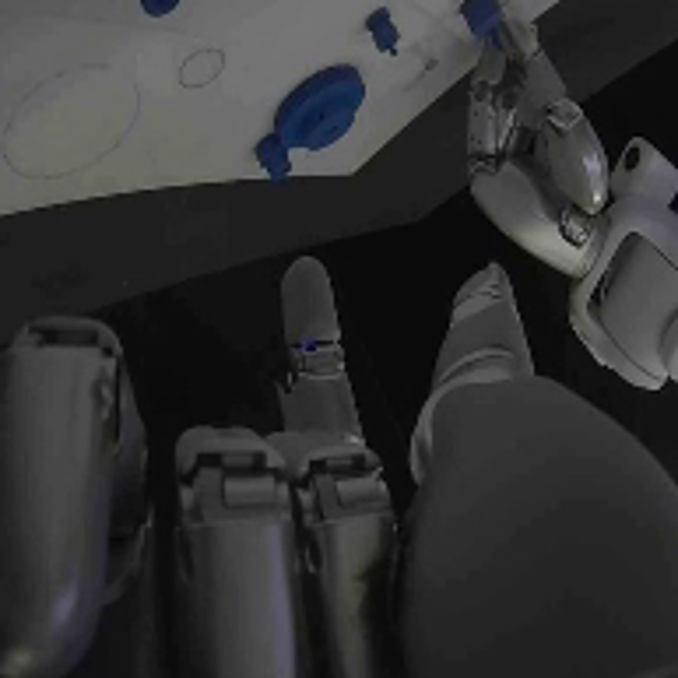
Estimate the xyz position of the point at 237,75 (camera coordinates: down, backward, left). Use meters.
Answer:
(-0.108, -0.231, 0.054)

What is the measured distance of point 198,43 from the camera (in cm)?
19.4

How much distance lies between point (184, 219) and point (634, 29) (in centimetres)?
53.6

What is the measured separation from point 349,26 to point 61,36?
5.92 inches

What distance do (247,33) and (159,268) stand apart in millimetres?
235

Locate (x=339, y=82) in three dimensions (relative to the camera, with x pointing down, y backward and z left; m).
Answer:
(-0.122, -0.271, 0.003)

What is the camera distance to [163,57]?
18.9cm

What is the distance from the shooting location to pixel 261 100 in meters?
0.265

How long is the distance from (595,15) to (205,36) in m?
0.392

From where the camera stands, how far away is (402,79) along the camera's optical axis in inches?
13.11

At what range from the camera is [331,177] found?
45.4 cm

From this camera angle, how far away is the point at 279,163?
307mm

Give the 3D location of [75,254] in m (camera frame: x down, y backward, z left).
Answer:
(-0.046, -0.290, 0.174)

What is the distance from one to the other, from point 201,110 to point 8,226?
11.3cm

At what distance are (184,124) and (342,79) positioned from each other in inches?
3.72

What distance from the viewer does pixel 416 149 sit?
1.665 ft

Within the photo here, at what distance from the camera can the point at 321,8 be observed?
0.715 feet

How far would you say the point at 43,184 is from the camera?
0.682 ft
